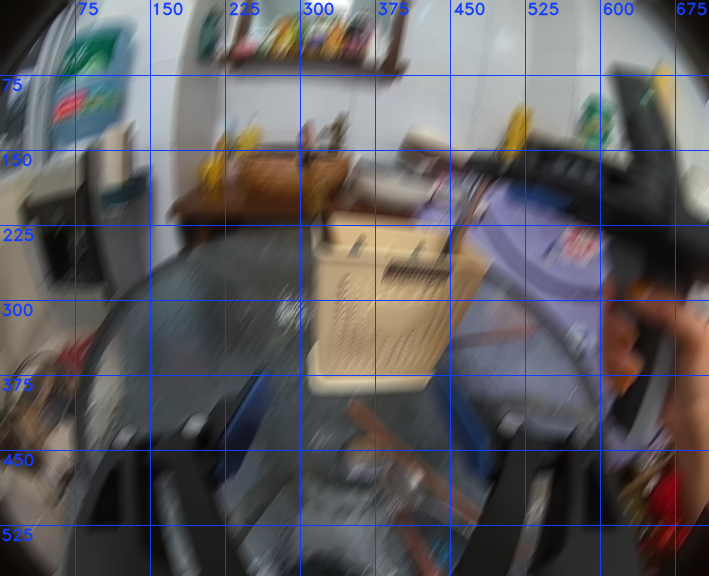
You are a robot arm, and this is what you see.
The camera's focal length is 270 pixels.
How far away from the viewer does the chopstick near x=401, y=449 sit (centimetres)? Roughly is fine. 22cm
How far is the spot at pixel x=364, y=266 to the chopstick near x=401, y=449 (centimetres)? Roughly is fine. 17cm
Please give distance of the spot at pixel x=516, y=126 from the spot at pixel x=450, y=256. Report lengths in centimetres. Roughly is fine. 120cm
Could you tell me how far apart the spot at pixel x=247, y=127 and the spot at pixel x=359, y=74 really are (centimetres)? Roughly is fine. 53cm
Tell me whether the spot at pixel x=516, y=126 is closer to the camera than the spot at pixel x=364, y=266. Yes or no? No
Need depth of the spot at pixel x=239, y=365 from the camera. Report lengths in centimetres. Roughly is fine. 28cm
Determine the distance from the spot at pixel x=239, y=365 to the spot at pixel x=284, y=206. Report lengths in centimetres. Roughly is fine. 59cm
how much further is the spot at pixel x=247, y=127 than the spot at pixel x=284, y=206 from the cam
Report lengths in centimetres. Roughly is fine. 16cm
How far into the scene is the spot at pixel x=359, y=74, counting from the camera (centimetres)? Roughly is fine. 88cm
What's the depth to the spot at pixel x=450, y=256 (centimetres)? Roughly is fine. 25cm
